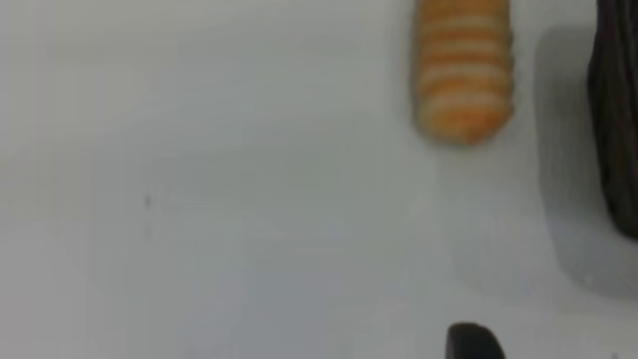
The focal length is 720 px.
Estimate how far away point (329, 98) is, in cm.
48.7
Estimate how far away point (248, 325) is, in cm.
43.2
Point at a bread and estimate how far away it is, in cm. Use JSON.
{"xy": [462, 31], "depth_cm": 46.6}
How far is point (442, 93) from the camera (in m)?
0.455
